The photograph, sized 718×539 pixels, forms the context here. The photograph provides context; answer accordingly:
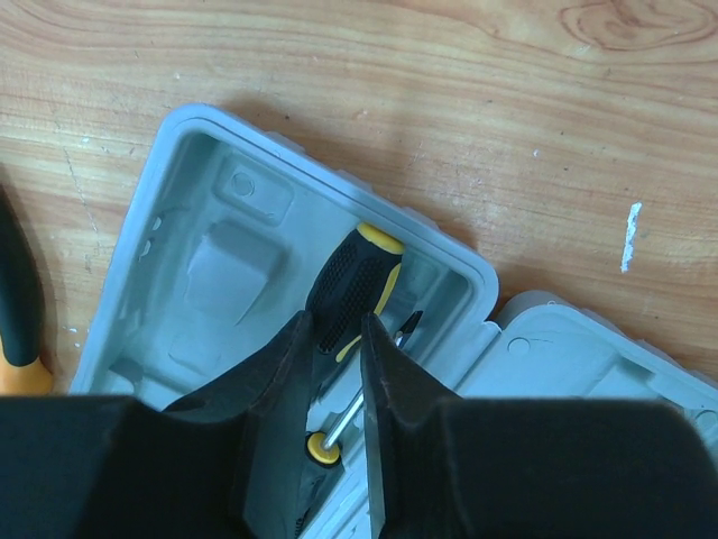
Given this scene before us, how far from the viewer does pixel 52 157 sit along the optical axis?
0.16m

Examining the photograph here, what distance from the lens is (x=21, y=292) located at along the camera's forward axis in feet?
0.57

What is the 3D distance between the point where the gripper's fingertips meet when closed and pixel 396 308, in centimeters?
2.9

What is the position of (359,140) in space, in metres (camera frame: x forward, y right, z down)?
(0.152, 0.001, -0.044)

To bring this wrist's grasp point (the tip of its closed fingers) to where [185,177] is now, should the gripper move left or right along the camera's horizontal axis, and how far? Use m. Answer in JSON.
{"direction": "left", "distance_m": 0.051}

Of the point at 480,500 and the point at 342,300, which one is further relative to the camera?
the point at 342,300

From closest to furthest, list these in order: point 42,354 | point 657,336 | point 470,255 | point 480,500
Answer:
1. point 480,500
2. point 470,255
3. point 657,336
4. point 42,354

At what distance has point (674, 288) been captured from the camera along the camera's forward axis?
162mm

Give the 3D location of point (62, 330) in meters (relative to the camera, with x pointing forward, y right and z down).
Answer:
(0.193, -0.131, 0.029)

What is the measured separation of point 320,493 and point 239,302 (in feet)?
0.31

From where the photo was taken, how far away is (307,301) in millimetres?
151

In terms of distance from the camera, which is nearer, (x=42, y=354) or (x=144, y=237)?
(x=144, y=237)

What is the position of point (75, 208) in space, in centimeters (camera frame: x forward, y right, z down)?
(17.0, -11.0, -2.3)

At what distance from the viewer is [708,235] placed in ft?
0.50

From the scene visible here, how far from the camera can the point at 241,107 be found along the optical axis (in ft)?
0.49

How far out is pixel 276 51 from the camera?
0.469ft

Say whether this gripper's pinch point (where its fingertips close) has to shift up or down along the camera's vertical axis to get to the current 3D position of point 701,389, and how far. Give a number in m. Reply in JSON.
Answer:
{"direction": "down", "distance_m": 0.025}

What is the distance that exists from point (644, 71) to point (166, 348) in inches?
7.98

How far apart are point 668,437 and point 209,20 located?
0.524 ft

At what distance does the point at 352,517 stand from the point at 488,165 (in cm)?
15.7

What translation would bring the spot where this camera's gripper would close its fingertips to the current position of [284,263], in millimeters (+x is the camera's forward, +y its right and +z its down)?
(16, -21, -21)

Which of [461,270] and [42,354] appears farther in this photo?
[42,354]

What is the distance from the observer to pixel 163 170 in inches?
5.34

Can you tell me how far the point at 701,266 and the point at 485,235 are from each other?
0.263ft

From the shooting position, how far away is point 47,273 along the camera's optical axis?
18.2cm

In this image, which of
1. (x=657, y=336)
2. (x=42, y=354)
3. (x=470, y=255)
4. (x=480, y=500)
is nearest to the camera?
(x=480, y=500)

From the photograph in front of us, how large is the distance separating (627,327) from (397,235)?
0.10m
